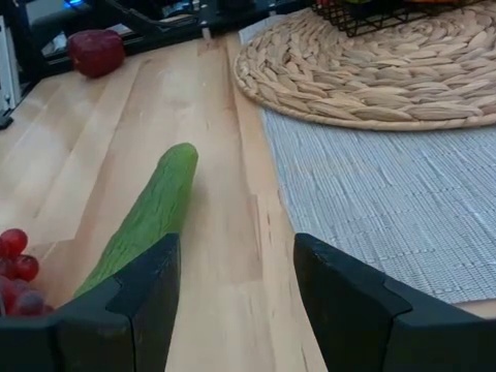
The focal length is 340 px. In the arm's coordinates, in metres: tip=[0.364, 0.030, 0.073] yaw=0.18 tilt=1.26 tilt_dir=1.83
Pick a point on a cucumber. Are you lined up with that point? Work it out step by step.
Cucumber: pixel (153, 207)
Spot straight below the gripper: (271, 357)
Offset right in the image: about -0.060 m
Offset up in the image: about 0.087 m
Image right, in the arm's axes = (cos(yaw), sin(yaw)) = (cos(0.18), sin(0.18)) = (0.984, 0.179)
Image up, in the arm's axes = (-sin(yaw), cos(yaw)) = (-0.179, 0.984)
Move = offset right * image right + offset up * image up = -0.060 * (0.984, 0.179) + 0.087 * (-0.179, 0.984) = (-0.075, 0.075) m
Goal = tip + move = (0.364, 0.030) + (-0.075, 0.075) = (0.289, 0.105) m
Length of the move = sqrt((-0.075)^2 + 0.075^2) = 0.106 m
Lined up (within 0.02 m)? 0.106 >= 0.02, so no
